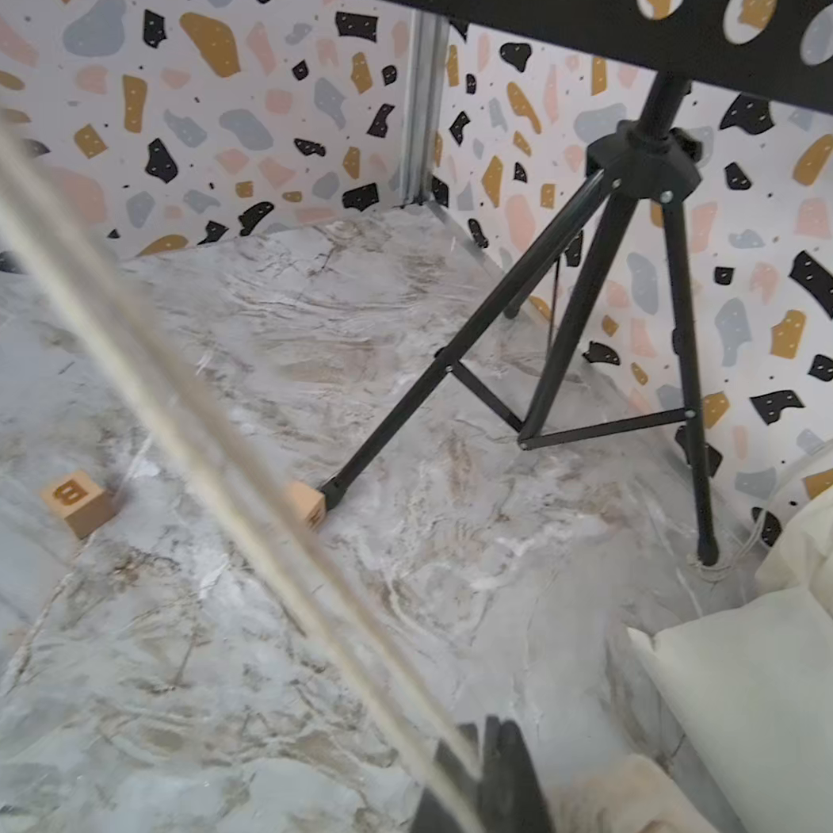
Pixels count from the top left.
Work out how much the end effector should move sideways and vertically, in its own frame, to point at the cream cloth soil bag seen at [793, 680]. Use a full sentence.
Aligning the claw with the cream cloth soil bag seen at [793, 680] in the gripper's frame takes 7.5 inches right and 7.1 inches down.

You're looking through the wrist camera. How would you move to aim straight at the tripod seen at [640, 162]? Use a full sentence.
Before approaching the tripod seen at [640, 162], the arm must first move 3.3 inches right and 3.5 inches up.

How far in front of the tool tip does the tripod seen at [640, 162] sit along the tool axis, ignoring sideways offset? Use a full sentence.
The approach depth from the fingertips to the tripod seen at [640, 162] is about 10.5 inches.

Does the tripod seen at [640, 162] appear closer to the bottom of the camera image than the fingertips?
No.

